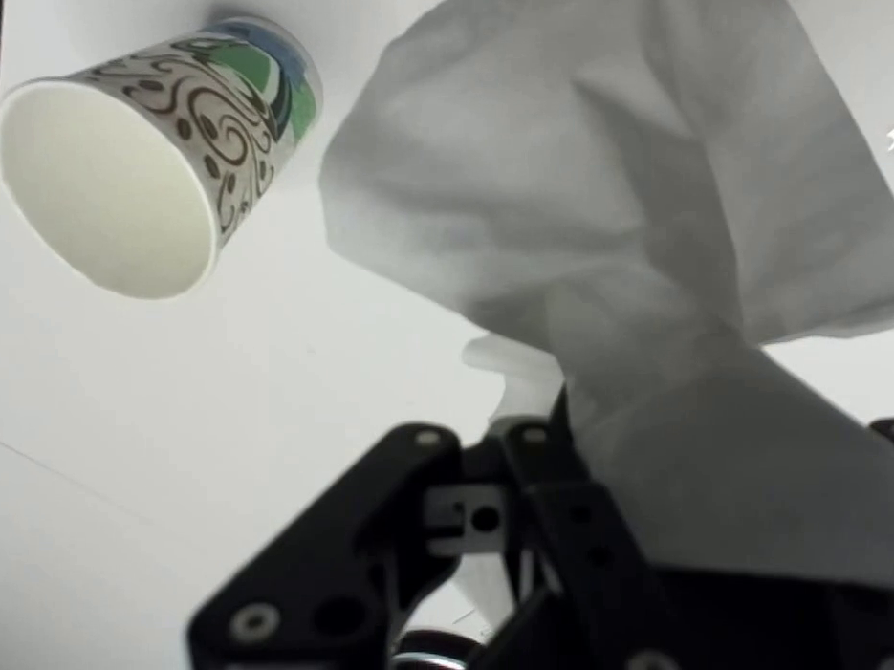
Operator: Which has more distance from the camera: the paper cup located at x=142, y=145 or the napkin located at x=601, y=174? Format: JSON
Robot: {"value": "paper cup"}
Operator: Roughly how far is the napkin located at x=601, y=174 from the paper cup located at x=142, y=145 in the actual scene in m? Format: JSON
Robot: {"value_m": 0.168}
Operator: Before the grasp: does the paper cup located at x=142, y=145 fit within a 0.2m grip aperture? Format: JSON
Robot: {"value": true}
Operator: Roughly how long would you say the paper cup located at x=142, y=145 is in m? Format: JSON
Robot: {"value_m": 0.115}
